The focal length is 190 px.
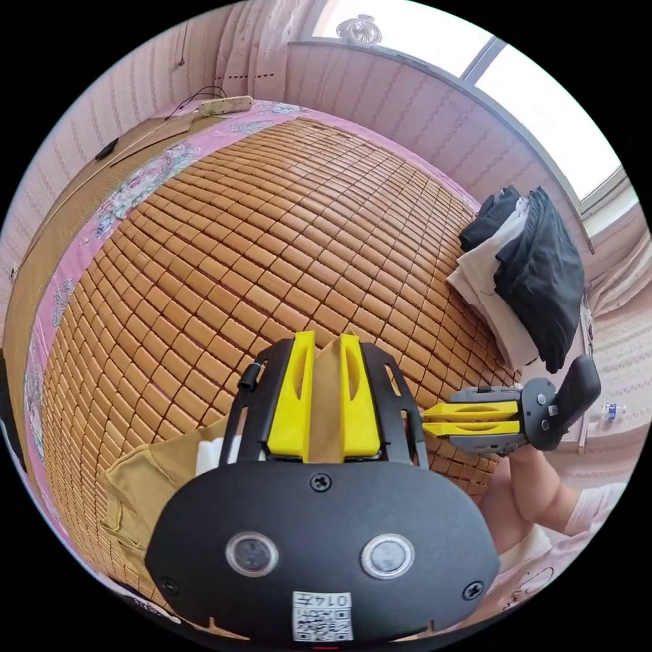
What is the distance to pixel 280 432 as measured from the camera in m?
0.065

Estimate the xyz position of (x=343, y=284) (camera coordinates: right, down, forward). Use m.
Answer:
(0.020, -0.062, 0.237)

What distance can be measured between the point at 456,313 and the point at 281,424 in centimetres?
30.9

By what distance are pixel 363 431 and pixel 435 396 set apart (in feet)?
0.693

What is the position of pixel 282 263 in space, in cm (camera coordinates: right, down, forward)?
(-5.7, -8.7, 22.6)

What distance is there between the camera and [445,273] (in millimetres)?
287

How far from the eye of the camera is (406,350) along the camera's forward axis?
23.3 cm

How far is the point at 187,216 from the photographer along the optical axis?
213 mm

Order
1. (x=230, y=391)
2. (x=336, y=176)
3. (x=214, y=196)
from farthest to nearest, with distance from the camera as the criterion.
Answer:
(x=336, y=176) → (x=214, y=196) → (x=230, y=391)

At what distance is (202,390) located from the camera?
0.172m

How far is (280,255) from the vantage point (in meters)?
0.229

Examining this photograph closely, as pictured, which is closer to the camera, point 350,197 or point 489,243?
point 489,243

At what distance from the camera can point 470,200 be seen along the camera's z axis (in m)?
0.421

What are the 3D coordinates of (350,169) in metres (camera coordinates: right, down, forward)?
(0.046, -0.342, 0.312)

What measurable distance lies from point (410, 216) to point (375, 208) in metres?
0.075

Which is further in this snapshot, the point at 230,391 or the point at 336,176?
the point at 336,176

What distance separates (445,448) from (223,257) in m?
0.393

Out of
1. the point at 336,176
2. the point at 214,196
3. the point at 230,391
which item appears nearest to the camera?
the point at 230,391

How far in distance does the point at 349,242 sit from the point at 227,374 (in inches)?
9.11

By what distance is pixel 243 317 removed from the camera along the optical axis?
200 millimetres

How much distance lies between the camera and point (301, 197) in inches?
10.31

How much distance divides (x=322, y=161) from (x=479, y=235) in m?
0.332

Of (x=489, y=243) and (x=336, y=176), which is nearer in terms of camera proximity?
(x=489, y=243)
